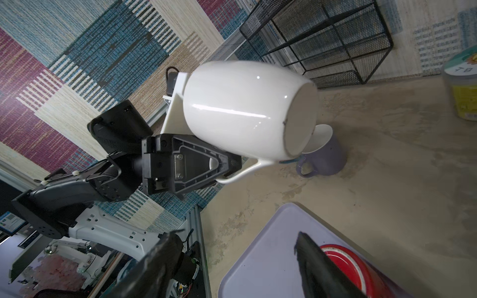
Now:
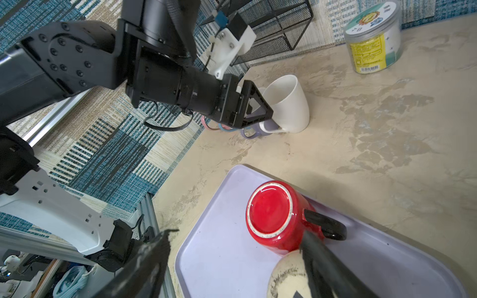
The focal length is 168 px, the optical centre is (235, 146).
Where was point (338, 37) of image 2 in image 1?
[428, 67]
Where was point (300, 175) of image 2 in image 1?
[370, 238]
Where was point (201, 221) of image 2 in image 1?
[247, 254]
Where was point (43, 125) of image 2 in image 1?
hidden
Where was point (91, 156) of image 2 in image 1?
hidden
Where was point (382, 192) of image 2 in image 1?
out of view
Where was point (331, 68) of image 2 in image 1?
[416, 106]
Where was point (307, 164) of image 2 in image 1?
[380, 225]
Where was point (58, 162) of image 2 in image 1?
hidden
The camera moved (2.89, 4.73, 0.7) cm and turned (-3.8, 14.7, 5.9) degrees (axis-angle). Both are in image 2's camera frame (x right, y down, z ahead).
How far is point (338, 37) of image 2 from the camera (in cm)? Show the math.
Same point in image 1: (428, 67)
Lens distortion: small, but non-square pixels can throw off triangulation
Depth ~ 48.6 cm
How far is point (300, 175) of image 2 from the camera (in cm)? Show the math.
Same point in image 1: (370, 238)
Lens distortion: small, but non-square pixels can throw off triangulation
Depth ~ 32.3 cm
